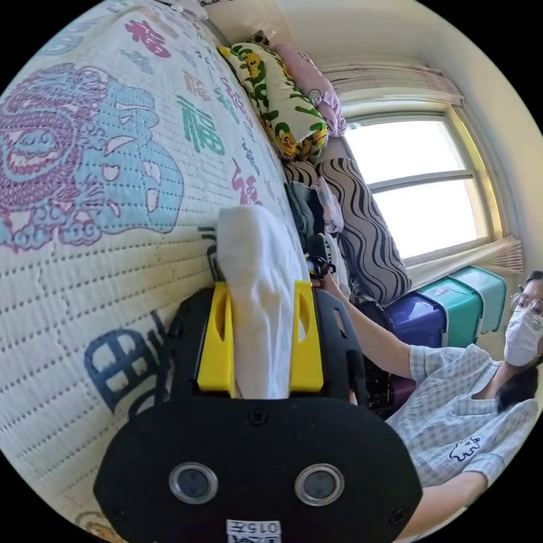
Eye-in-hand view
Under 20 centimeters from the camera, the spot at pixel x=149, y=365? yes
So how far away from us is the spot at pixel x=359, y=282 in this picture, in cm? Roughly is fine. 119
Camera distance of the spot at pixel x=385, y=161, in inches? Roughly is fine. 56
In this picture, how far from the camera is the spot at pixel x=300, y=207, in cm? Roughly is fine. 87
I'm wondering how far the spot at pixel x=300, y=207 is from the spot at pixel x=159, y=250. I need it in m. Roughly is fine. 0.85
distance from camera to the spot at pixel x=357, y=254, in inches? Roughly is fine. 45
